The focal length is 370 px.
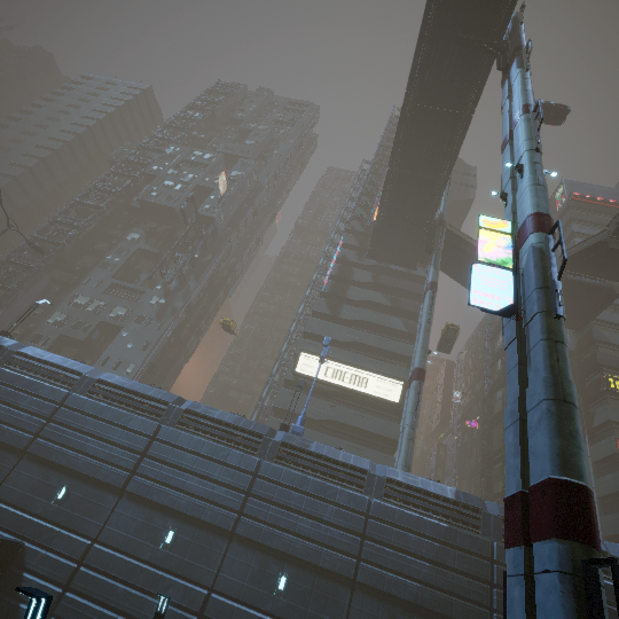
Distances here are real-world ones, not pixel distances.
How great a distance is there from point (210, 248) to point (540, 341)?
4591 centimetres

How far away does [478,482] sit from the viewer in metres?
42.0

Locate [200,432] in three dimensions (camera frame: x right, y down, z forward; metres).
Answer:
(-6.22, 7.00, 20.54)

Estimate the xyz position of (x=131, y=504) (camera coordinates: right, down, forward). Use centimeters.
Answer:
(-887, 972, 1786)

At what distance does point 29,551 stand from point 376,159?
2442 inches

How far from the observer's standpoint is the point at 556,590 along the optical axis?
6220 millimetres

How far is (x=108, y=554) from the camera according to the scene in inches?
645

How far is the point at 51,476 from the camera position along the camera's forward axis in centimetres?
1848

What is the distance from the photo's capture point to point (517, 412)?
945 centimetres

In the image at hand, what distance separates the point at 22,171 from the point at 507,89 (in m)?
69.2

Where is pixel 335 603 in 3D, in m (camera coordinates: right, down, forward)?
(1.13, 12.97, 15.86)

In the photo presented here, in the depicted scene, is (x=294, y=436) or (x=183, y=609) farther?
(x=294, y=436)

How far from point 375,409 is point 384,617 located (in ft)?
66.0

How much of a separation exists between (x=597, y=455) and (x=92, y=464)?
39.2 m

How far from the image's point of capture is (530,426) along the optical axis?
340 inches

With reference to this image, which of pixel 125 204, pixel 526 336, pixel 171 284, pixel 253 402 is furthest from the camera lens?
pixel 253 402

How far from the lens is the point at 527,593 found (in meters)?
7.03

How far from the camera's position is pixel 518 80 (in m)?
20.3

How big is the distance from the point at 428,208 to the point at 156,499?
113 feet

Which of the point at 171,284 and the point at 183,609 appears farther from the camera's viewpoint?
the point at 171,284

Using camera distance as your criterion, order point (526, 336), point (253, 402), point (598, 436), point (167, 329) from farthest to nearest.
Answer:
point (253, 402) → point (167, 329) → point (598, 436) → point (526, 336)

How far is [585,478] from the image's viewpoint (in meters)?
7.24

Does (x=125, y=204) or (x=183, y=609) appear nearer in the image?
(x=183, y=609)
